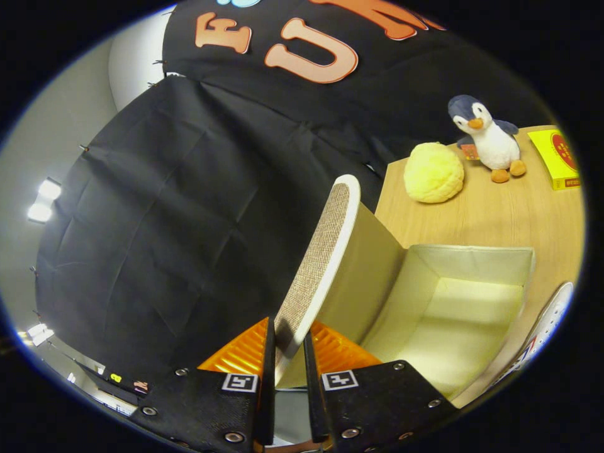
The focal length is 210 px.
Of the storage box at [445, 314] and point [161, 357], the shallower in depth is the storage box at [445, 314].
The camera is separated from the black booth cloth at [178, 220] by 29.6 inches.
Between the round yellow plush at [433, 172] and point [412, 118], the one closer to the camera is the round yellow plush at [433, 172].
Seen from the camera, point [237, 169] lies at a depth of 35.2 inches.
